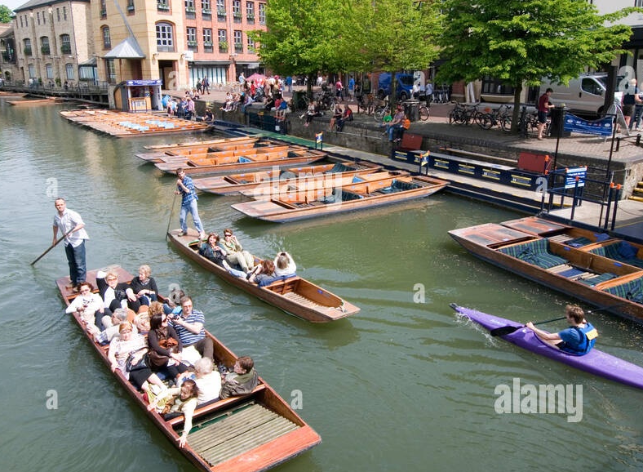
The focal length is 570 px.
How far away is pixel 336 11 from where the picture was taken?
33.7 meters

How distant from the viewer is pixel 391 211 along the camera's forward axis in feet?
67.1

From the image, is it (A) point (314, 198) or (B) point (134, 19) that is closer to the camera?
(A) point (314, 198)

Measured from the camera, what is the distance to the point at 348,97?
4185 cm

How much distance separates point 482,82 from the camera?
3491cm

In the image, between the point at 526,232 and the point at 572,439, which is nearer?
the point at 572,439

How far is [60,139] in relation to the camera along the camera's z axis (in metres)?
38.0

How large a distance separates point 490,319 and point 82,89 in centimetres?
6030

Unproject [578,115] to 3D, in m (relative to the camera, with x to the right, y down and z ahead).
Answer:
(11.78, -5.54, 26.51)

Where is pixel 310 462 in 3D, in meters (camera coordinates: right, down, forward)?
(-0.17, 3.19, 8.06)

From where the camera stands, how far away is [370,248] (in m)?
16.7

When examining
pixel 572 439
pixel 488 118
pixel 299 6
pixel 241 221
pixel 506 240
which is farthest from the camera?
pixel 299 6

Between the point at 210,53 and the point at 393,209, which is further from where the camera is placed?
the point at 210,53

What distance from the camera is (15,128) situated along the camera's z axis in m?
43.8

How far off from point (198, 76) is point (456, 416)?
56126mm

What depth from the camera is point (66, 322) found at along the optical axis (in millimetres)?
11990

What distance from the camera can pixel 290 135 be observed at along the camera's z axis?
114ft

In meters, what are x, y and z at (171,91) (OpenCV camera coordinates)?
(-14.81, -14.28, 55.07)

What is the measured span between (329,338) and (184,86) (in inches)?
1973

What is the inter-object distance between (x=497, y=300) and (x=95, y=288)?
9.09 metres

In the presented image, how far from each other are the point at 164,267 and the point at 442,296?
724 cm

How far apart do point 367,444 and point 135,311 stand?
17.0ft

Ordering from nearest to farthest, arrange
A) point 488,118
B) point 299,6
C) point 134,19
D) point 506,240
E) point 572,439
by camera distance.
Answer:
point 572,439 < point 506,240 < point 488,118 < point 299,6 < point 134,19
